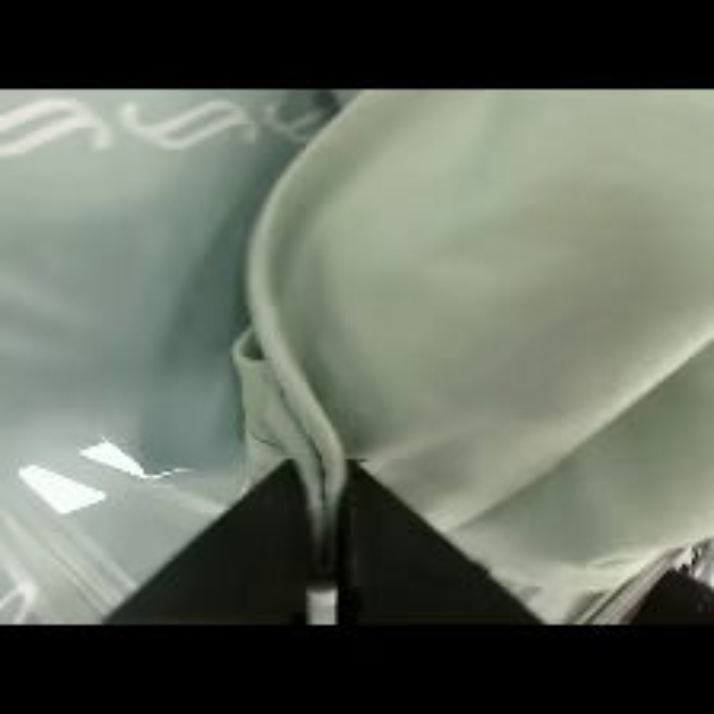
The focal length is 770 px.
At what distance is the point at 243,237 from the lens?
181mm

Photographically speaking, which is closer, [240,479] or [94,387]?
[94,387]

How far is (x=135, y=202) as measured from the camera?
157 millimetres

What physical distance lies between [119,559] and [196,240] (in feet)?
0.264

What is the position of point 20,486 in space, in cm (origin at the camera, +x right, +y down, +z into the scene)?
(-6.6, 2.5, 16.1)

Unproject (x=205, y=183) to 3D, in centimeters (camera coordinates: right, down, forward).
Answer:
(-2.8, -4.1, 16.8)

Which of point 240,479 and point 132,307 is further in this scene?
point 240,479

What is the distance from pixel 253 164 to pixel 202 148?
0.015 meters

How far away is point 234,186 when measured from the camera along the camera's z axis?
0.174 metres

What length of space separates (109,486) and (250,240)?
0.066 meters

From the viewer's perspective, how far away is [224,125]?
0.166m

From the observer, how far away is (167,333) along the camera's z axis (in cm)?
17.5

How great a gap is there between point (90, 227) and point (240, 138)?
4.0 cm

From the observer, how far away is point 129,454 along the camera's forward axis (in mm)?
179

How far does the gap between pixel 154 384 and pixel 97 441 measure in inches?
0.71

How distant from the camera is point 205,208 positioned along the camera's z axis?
0.170m

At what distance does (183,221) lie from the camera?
0.548 ft

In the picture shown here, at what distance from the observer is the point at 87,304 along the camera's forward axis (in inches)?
6.20

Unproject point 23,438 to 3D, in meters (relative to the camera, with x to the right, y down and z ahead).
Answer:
(-0.064, 0.014, 0.158)

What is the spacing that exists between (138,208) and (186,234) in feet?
0.046
